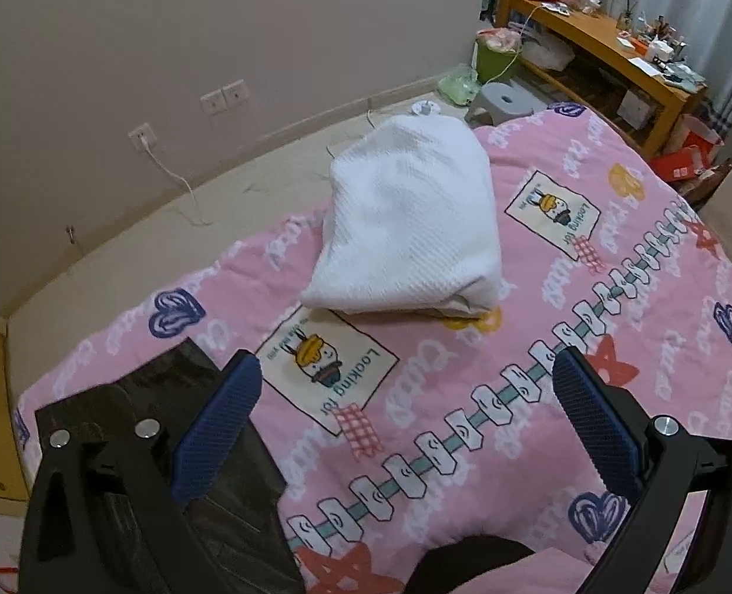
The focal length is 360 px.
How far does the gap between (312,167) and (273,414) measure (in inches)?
42.82

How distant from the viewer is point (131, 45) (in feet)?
2.426

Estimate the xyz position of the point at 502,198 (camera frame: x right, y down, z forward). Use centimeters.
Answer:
(27.5, -19.8, 68.0)

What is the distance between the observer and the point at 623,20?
105.3cm

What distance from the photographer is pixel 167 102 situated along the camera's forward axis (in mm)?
1000

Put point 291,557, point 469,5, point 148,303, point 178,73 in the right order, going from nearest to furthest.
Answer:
point 291,557
point 148,303
point 178,73
point 469,5

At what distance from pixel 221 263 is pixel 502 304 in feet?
1.713

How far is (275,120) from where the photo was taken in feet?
4.359

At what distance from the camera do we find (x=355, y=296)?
0.499 m

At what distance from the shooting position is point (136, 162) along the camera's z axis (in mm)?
1120

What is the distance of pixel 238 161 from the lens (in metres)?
1.394

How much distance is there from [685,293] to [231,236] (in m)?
1.411

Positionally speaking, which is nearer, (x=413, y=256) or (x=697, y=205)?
(x=413, y=256)

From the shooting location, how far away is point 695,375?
0.517 meters

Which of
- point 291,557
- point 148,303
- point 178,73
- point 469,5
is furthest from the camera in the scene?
point 469,5

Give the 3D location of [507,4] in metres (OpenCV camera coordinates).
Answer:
(0.683, -1.467, 1.294)

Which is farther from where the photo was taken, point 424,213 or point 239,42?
point 239,42

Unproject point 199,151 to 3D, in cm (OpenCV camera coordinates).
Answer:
(-67.7, -55.2, 125.3)

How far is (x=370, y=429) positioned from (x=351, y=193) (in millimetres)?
375

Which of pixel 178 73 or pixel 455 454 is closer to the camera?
pixel 455 454

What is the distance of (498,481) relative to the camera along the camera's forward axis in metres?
0.481

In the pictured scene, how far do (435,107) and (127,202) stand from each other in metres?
1.395

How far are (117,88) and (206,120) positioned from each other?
392 millimetres
